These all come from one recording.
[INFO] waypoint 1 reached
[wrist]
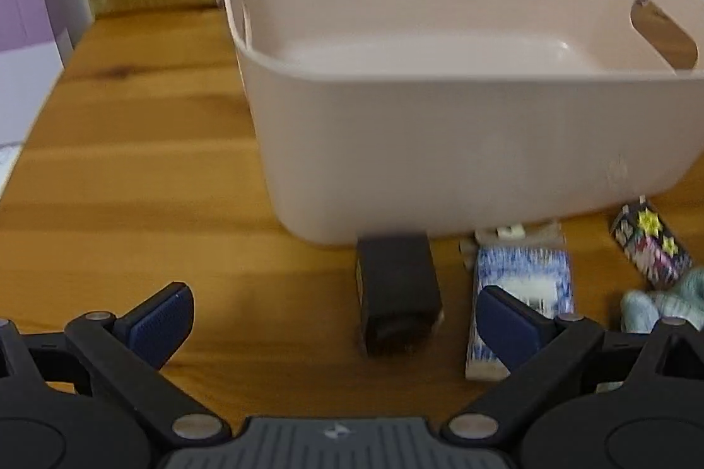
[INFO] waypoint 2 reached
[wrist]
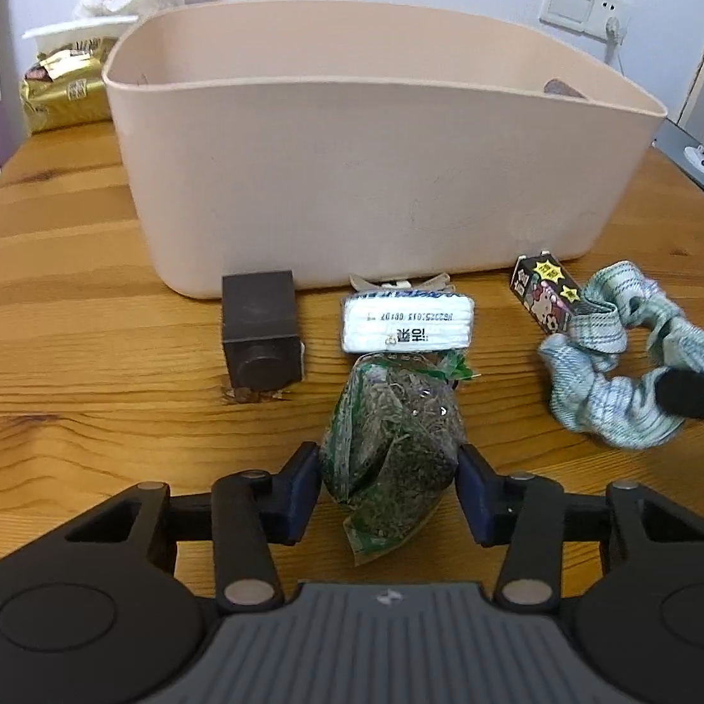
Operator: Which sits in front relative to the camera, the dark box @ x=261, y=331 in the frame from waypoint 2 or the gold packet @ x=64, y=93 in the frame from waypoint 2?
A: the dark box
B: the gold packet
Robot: A
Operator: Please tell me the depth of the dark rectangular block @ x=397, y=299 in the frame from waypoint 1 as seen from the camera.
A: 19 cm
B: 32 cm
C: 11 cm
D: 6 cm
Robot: A
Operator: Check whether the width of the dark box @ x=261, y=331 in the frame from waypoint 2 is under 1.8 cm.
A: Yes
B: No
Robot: B
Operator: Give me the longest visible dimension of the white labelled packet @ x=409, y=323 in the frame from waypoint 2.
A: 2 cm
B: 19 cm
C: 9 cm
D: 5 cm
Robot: D
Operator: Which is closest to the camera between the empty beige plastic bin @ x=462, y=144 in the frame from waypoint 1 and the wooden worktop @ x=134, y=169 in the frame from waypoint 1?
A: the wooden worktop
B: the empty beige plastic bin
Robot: B
